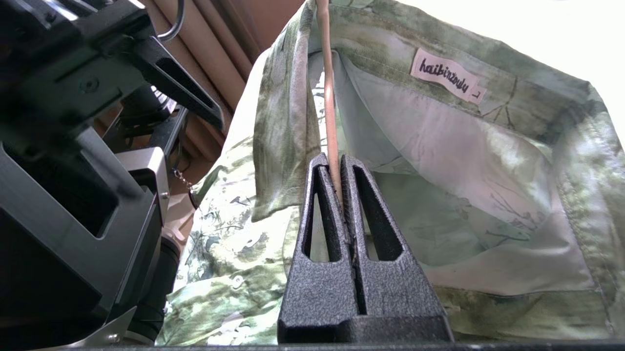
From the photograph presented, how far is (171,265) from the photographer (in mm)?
523

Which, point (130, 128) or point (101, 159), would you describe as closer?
point (101, 159)

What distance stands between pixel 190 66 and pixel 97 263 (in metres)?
1.22

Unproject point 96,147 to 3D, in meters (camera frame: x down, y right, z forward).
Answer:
(-0.035, -0.261, 0.376)

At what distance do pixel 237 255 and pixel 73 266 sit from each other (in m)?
0.17

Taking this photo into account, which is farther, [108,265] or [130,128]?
[130,128]

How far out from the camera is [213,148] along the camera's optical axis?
1659 mm

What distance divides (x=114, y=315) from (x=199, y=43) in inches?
48.36

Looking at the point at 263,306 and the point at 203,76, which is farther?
the point at 203,76

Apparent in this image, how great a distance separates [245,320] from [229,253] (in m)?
0.08

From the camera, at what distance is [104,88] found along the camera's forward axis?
0.645 feet

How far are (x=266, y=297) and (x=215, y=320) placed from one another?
0.06 metres

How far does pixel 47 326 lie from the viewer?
1.108 ft

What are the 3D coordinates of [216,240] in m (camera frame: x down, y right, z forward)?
(0.073, -0.112, 0.361)

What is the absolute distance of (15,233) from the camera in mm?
273

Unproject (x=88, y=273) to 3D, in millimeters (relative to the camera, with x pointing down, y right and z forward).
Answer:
(103, -242, 335)

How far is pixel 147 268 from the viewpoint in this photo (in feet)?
1.45

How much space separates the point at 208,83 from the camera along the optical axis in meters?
1.45

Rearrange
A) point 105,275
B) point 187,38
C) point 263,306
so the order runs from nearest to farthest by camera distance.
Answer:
1. point 263,306
2. point 105,275
3. point 187,38

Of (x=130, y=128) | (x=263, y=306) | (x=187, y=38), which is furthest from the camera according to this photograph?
(x=187, y=38)

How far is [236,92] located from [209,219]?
4.025 feet

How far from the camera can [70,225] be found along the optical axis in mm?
321

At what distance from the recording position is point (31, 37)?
164 millimetres
